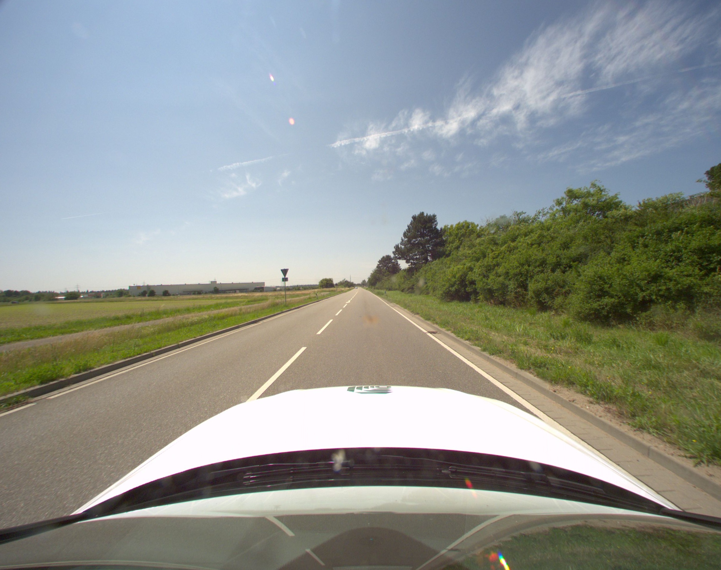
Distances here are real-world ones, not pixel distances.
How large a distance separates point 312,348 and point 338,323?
14.9 ft

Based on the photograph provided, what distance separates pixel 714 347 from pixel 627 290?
111 inches

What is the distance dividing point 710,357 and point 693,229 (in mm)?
5344

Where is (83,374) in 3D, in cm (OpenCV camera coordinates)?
(-575, 183, 550)

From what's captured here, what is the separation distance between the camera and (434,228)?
44560 millimetres

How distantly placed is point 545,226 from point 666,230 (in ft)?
33.6

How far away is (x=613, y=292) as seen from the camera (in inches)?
315

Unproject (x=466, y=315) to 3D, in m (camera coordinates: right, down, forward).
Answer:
(4.56, 1.43, 12.18)

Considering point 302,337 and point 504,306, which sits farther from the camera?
point 504,306

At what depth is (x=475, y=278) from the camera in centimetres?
1640

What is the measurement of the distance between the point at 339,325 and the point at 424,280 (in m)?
23.8

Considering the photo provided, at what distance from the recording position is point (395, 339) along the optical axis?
768 cm

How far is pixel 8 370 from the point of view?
20.0 feet

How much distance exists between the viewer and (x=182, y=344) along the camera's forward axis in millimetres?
8337

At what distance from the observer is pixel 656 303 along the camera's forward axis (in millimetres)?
7351

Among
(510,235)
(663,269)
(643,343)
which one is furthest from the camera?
(510,235)

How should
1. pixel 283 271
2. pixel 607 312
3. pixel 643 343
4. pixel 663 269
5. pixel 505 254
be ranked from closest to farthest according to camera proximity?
1. pixel 643 343
2. pixel 663 269
3. pixel 607 312
4. pixel 505 254
5. pixel 283 271

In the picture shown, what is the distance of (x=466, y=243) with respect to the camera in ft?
85.8

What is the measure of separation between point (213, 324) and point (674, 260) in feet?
53.4

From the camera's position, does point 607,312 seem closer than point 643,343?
No

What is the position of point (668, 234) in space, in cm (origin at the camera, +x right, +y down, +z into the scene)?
(942, -150, 841)

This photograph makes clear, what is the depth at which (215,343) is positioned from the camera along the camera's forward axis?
8645 millimetres

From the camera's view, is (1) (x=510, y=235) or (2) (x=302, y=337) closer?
(2) (x=302, y=337)
